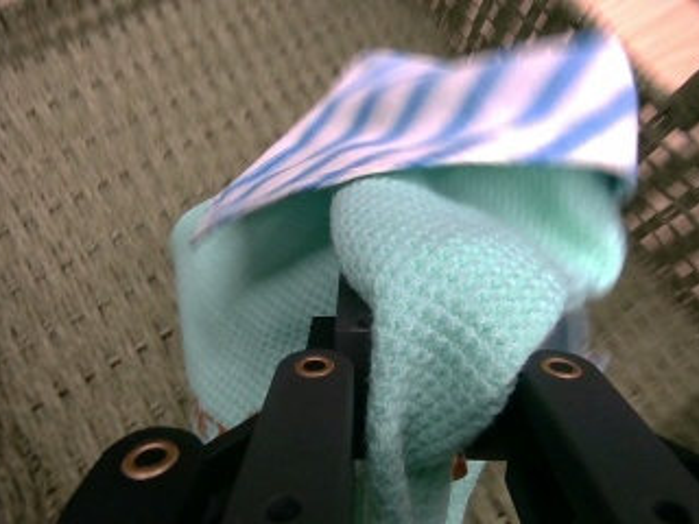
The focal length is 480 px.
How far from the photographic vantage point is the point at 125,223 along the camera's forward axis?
210mm

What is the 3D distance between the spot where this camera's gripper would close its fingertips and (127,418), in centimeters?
13.3

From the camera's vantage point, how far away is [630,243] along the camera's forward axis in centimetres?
21.1

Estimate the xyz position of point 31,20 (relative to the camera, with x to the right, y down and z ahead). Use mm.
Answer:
(-159, -121, 242)

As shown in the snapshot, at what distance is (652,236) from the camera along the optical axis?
7.77 inches

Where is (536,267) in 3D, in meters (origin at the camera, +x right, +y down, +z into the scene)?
(0.034, 0.001, 0.086)

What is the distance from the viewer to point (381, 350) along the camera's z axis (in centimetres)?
7.8

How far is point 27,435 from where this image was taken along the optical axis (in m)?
0.180

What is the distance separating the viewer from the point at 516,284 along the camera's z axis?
0.267ft

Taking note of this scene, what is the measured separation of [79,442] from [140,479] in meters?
0.153

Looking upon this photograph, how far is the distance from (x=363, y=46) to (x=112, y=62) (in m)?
0.125

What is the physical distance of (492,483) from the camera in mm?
181

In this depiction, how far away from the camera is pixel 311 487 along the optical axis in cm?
5.0

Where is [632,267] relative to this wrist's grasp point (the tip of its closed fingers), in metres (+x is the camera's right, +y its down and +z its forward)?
(0.115, -0.005, 0.097)

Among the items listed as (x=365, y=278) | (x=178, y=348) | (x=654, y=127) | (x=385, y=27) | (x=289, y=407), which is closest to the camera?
(x=289, y=407)

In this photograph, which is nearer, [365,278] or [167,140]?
[365,278]

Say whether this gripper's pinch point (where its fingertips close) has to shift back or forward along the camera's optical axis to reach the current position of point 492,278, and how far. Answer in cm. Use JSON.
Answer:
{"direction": "back", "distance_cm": 3.2}

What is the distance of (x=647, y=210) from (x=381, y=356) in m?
0.169

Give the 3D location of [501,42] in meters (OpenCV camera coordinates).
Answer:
(0.069, -0.099, 0.211)

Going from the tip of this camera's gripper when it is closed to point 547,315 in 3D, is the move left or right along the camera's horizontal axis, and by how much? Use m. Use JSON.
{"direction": "right", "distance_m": 0.020}

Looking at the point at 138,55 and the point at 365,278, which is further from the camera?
the point at 138,55

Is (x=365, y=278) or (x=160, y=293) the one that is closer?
(x=365, y=278)

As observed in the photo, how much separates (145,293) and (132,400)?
4.3 centimetres

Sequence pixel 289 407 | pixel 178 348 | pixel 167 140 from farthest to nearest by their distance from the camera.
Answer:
pixel 167 140, pixel 178 348, pixel 289 407

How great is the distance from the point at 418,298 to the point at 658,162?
0.485 feet

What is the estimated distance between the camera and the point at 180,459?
59 mm
